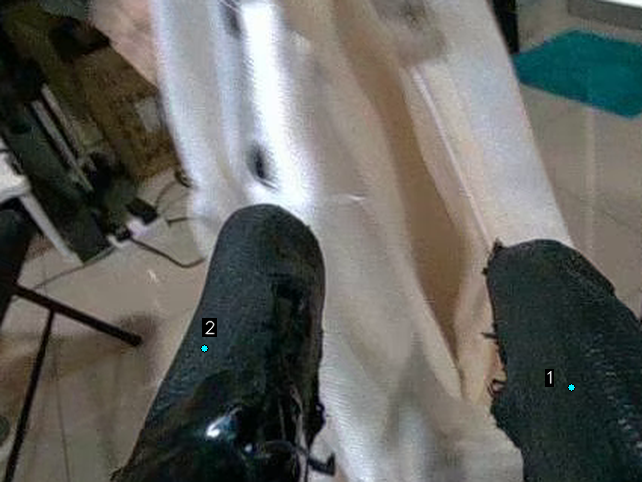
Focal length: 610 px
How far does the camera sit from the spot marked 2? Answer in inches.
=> 2.7in.
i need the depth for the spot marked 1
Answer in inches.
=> 2.6in.
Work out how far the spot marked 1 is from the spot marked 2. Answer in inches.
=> 1.6in.
